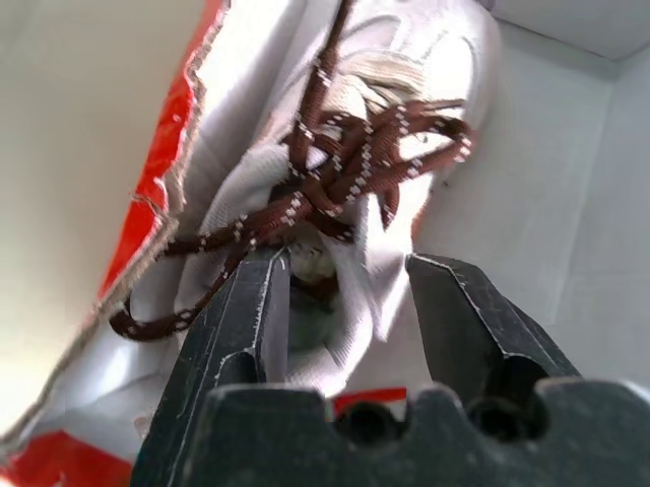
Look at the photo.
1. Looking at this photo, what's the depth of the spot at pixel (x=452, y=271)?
81 millimeters
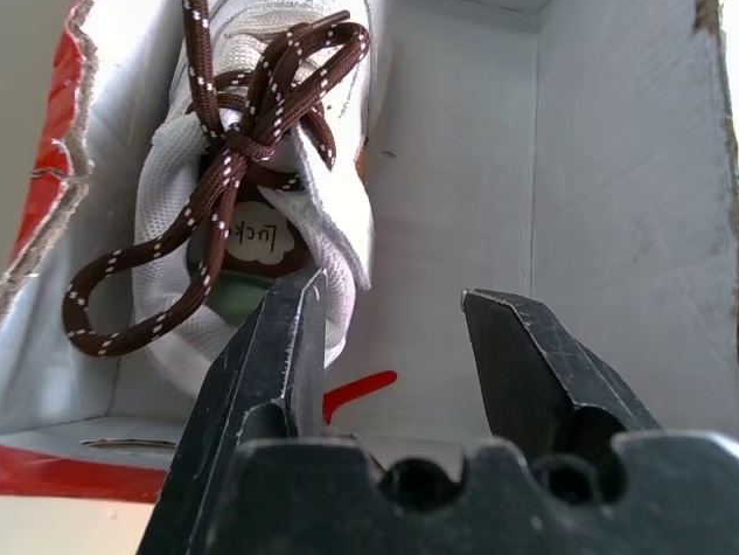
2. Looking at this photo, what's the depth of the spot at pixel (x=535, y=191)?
190 millimeters
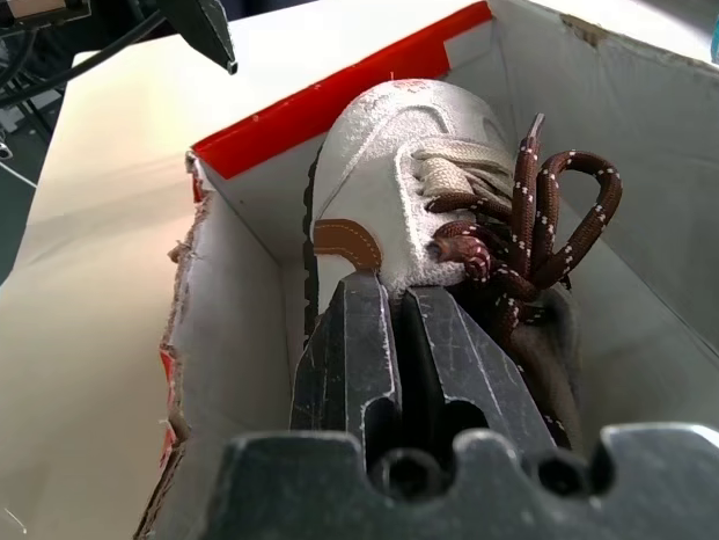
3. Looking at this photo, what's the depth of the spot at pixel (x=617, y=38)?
155 millimeters
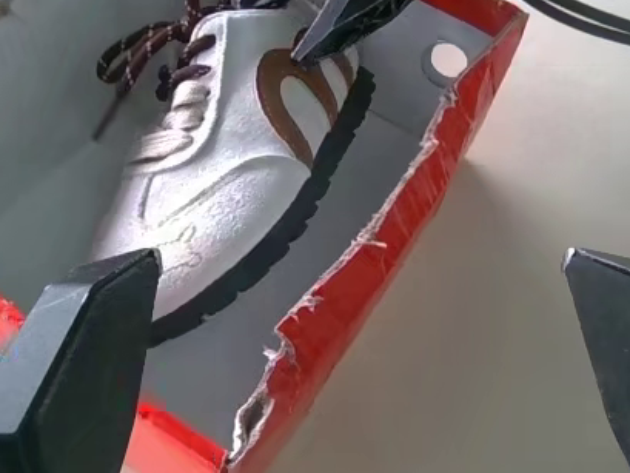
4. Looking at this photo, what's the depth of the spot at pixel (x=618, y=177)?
285 millimeters
